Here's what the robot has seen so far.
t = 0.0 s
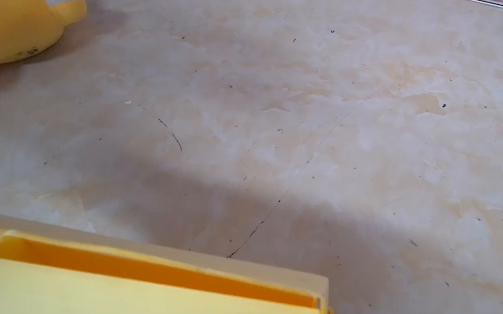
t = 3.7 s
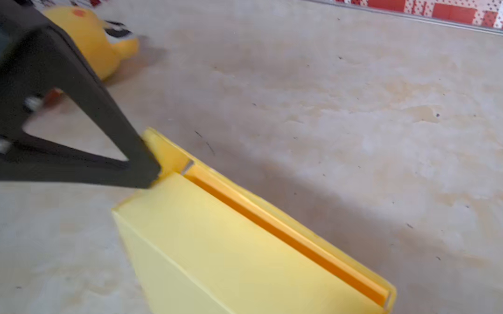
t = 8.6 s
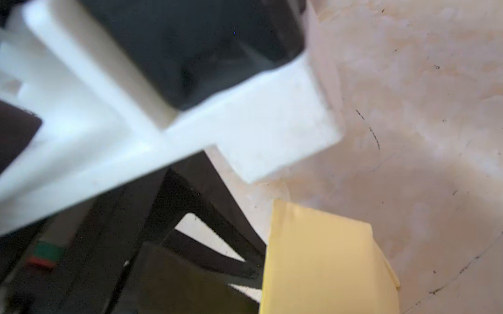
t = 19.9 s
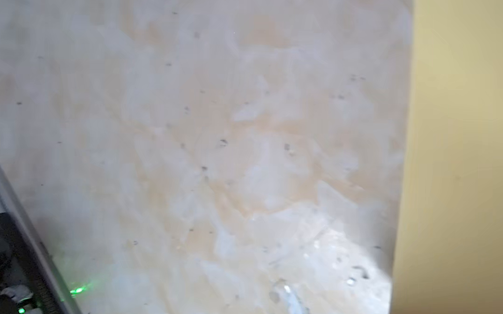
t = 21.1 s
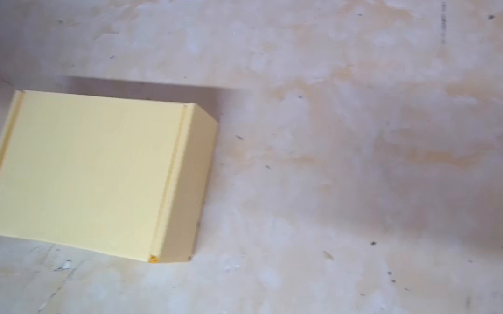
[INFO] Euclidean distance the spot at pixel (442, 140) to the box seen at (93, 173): 25 cm
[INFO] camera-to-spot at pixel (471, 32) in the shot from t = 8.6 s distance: 23 cm
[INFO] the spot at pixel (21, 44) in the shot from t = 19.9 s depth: 31 cm
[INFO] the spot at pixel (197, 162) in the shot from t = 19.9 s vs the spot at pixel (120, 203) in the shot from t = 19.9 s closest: the spot at pixel (197, 162) in the shot from t = 19.9 s
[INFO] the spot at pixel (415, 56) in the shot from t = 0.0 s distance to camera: 32 cm
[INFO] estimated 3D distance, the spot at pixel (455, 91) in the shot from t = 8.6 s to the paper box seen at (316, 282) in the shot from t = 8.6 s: 20 cm
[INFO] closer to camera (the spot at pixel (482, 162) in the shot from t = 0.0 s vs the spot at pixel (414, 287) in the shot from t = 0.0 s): the spot at pixel (414, 287) in the shot from t = 0.0 s
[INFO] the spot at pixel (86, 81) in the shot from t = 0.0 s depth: 37 cm
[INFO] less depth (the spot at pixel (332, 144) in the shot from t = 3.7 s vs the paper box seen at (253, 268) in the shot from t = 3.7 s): the paper box seen at (253, 268) in the shot from t = 3.7 s
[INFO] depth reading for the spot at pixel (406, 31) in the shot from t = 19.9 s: 11 cm
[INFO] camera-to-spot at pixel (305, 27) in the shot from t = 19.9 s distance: 14 cm
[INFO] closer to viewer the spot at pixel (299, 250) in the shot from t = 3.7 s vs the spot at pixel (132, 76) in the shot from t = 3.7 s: the spot at pixel (299, 250) in the shot from t = 3.7 s
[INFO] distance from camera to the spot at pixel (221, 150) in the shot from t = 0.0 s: 29 cm
